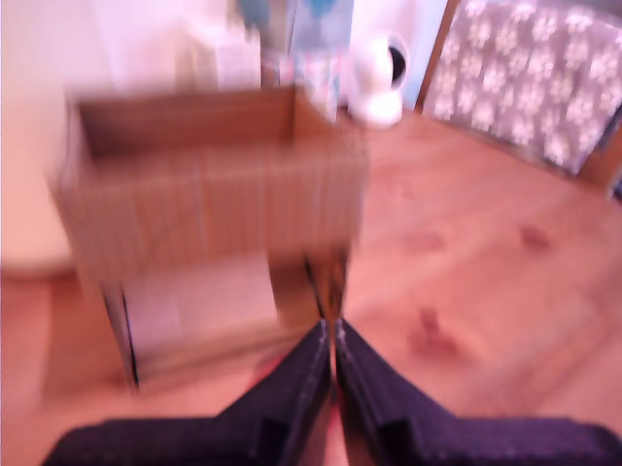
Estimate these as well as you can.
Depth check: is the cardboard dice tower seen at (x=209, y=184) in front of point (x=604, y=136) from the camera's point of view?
Yep.
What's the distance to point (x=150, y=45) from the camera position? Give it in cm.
Approximately 49.8 centimeters.
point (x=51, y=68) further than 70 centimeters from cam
Nope.
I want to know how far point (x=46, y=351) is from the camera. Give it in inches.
Approximately 13.0 inches.
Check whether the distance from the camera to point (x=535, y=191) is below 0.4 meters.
Nope.
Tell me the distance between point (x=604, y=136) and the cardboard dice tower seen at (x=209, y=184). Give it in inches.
Approximately 21.7 inches.
